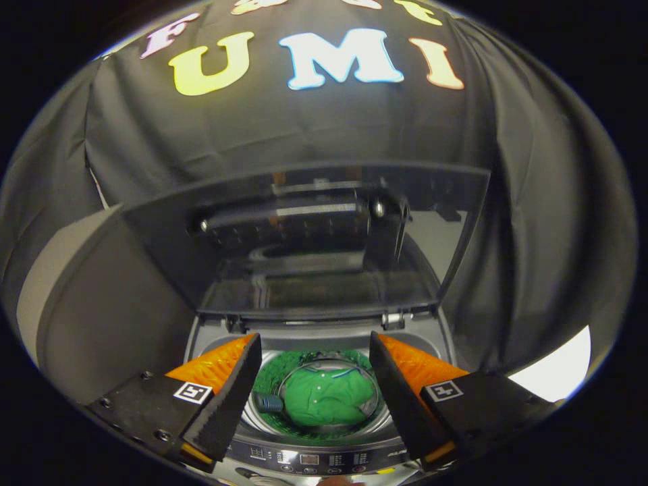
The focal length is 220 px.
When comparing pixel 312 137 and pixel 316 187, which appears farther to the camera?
pixel 312 137

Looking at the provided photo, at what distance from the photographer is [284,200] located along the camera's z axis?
0.170m

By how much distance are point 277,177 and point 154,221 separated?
0.509 ft

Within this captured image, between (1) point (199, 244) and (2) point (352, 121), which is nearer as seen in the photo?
(1) point (199, 244)

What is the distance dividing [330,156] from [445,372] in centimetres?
69.9

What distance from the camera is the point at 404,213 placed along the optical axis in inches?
7.03

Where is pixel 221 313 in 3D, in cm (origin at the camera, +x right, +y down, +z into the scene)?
(-15.2, 12.0, 28.1)

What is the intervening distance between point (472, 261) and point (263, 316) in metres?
0.932

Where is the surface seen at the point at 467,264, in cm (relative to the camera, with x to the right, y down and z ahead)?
(67.2, 11.1, 85.1)

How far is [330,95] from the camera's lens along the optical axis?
0.521 m

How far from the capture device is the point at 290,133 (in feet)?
1.977

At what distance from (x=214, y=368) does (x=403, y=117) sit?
795mm

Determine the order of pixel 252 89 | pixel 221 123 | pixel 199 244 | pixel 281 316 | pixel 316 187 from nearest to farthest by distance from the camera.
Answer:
pixel 316 187 < pixel 199 244 < pixel 281 316 < pixel 252 89 < pixel 221 123

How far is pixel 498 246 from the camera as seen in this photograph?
0.636 m

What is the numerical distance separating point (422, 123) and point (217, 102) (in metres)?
0.695

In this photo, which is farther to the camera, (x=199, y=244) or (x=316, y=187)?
(x=199, y=244)

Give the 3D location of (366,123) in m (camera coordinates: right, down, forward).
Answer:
(0.136, -0.436, 0.579)

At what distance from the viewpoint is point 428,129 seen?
58.5cm

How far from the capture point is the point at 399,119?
0.567 metres

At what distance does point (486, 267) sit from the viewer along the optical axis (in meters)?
0.721

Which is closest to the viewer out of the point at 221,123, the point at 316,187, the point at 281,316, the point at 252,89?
the point at 316,187

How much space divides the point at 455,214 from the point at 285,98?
0.649 metres

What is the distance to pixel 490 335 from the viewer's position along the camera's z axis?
24.19 inches
